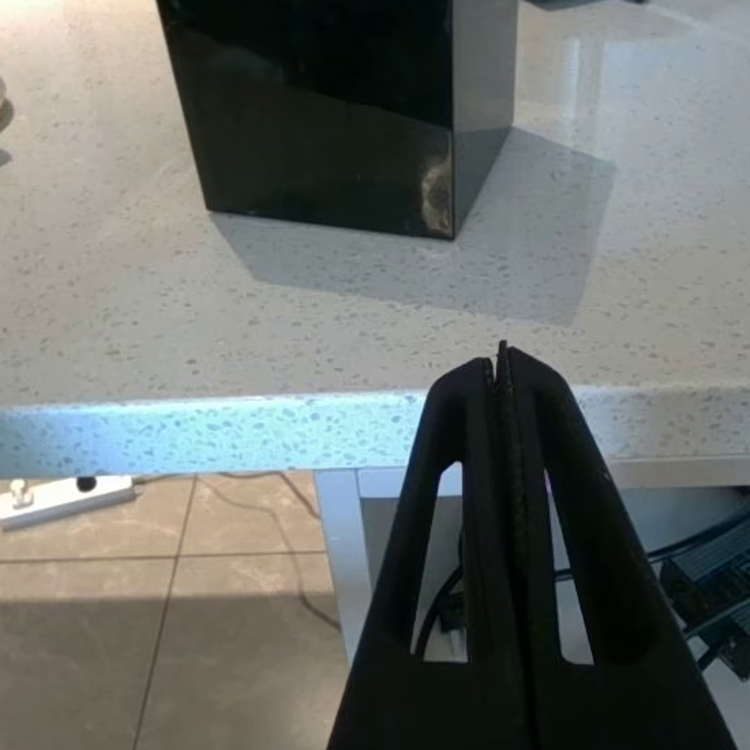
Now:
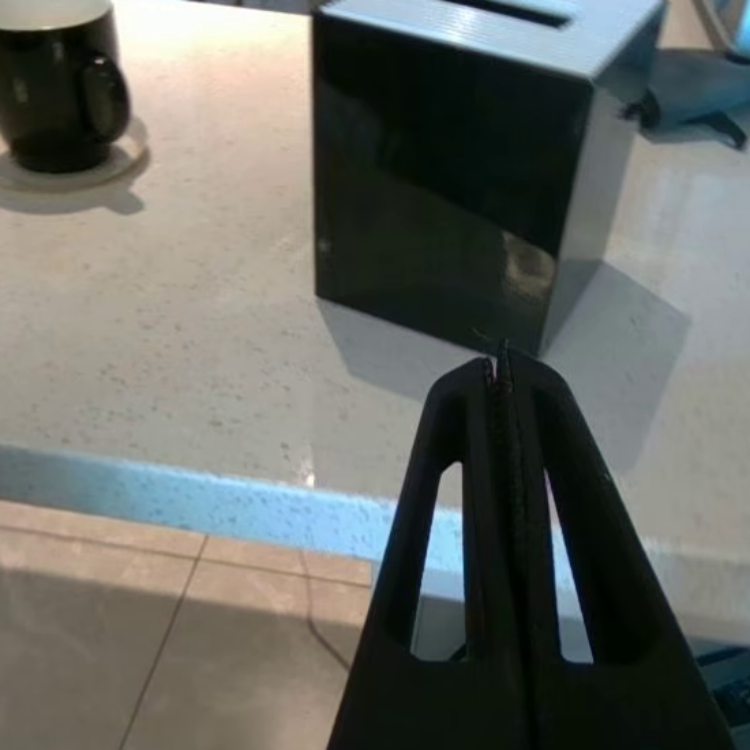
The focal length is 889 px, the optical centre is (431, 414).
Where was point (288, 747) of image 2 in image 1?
[303, 725]
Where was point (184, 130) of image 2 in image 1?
[48, 79]
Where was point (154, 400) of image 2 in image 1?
[41, 342]
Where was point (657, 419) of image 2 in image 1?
[595, 266]
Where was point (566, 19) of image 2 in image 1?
out of view
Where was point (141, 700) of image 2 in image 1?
[143, 706]
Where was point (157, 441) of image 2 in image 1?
[48, 381]
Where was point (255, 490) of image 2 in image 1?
[165, 412]
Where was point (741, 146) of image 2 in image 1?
out of view
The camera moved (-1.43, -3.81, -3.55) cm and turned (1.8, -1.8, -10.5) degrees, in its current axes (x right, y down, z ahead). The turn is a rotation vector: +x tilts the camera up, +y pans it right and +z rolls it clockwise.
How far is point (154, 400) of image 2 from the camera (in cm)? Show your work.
Match in image 1: (41, 342)
Lens distortion: small
With the camera's turn undone = (41, 342) rotated by (-1.8, 1.8, 10.5) degrees = (92, 304)
Shift in y = 304 - 400 = -96 px
Pixels from centre = 304 - 414 = -110 px
Depth = (focal length * move down - pixels from centre * move ahead) / shift = (889 * (-3.81) - (-110) * (-3.55)) / (-96) = (-3387.09 - 390.5) / (-96) = -3777.59 / (-96) = 39.3 cm
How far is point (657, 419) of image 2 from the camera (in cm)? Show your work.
Match in image 1: (595, 266)
Lens distortion: small
With the camera's turn undone = (595, 266) rotated by (-1.8, 1.8, 10.5) degrees = (645, 328)
Shift in y = 328 - 419 = -91 px
Pixels from centre = 328 - 414 = -86 px
Depth = (focal length * move down - pixels from centre * move ahead) / shift = (889 * (-3.81) - (-86) * (-3.55)) / (-91) = (-3387.09 - 305.3) / (-91) = -3692.39 / (-91) = 40.6 cm
